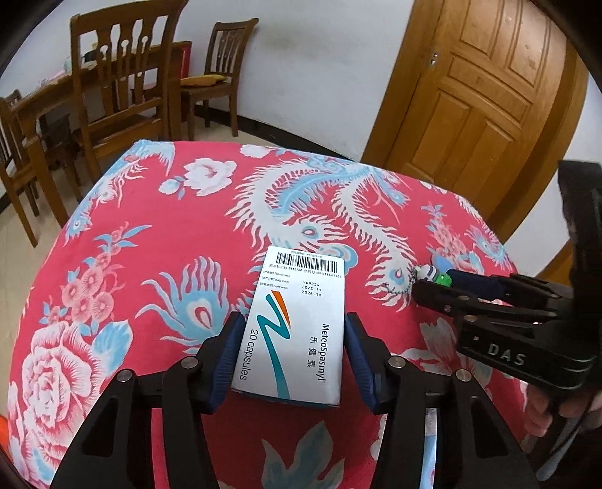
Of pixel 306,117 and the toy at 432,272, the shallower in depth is the toy at 432,272.
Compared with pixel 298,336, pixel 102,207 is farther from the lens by 59 mm.
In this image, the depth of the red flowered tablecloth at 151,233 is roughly 161 mm.
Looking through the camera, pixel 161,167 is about 219 mm away.
